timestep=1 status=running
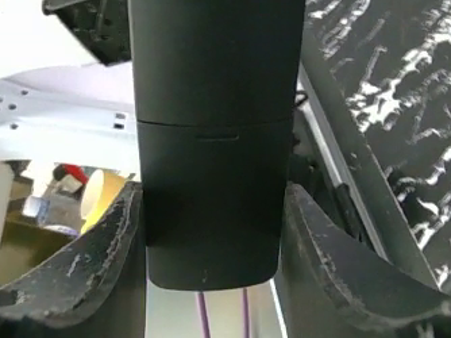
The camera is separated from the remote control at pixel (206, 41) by 0.113 m.
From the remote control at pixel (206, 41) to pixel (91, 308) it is 0.063 m.
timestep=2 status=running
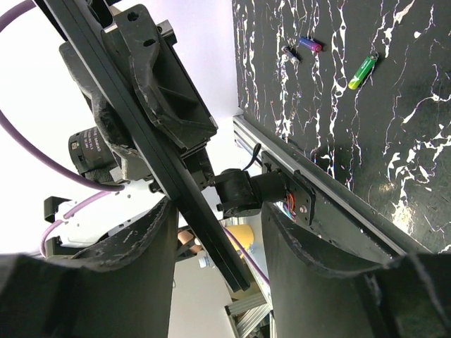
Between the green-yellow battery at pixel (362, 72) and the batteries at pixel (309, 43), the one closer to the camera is the green-yellow battery.
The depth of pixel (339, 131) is 0.368 m.
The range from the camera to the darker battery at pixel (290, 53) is 0.425 m.
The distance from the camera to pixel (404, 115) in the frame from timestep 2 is 0.269 m.
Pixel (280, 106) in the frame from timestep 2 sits 0.510 m from the camera.
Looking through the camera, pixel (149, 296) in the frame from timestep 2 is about 0.071 m away.
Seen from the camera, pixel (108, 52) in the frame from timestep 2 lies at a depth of 0.104 m.
